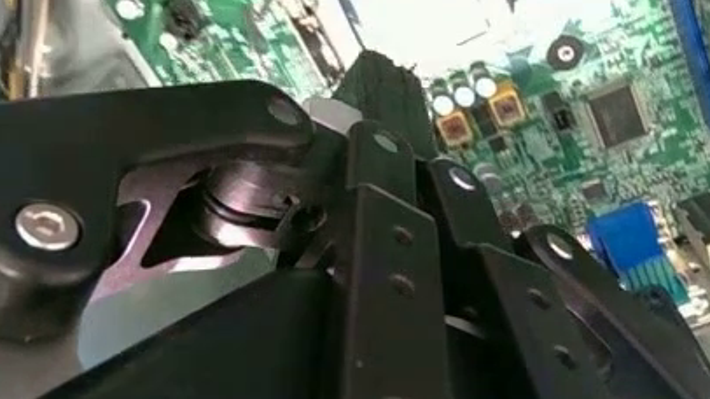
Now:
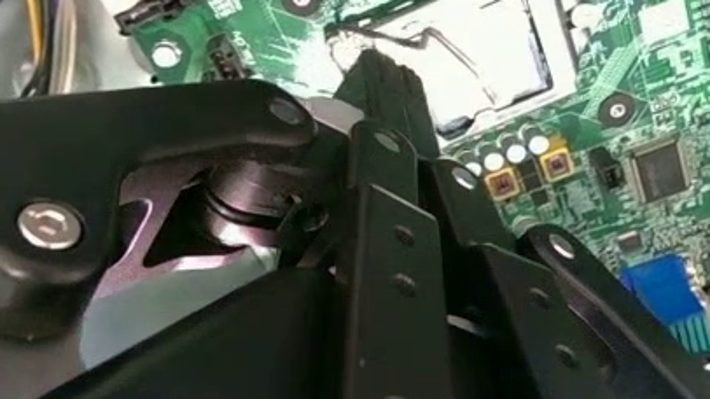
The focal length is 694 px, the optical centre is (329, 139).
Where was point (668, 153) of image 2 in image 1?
[622, 96]
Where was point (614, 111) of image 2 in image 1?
[563, 54]
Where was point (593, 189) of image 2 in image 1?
[551, 135]
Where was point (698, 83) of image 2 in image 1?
[645, 23]
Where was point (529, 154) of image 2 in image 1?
[478, 98]
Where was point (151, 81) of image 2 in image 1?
[123, 37]
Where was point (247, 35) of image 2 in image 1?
out of view
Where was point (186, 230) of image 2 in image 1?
on the gripper
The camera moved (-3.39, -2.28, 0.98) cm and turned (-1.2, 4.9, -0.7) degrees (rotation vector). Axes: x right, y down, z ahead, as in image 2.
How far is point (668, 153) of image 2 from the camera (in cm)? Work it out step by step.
In image 1: (622, 96)
Lens distortion: small
With the camera's turn undone = (622, 96) rotated by (1.2, -4.9, 0.7) degrees = (555, 86)
Shift in x = 555 − 668 = -113 px
Pixels from centre = 555 − 329 = 226 px
Depth = (focal length × move right − pixels from centre × move ahead) / shift = (694 × (-3.39) − 226 × 0.98) / (-113) = (-2352.66 − 221.48) / (-113) = -2574.14 / (-113) = 22.8 cm
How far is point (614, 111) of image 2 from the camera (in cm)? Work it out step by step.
In image 1: (563, 54)
Lens distortion: small
With the camera's turn undone = (563, 54) rotated by (1.2, -4.9, 0.7) degrees = (500, 44)
Shift in x = 500 − 614 = -114 px
Pixels from centre = 500 − 329 = 171 px
Depth = (focal length × move right − pixels from centre × move ahead) / shift = (694 × (-3.39) − 171 × 0.98) / (-114) = (-2352.66 − 167.58) / (-114) = -2520.24 / (-114) = 22.1 cm
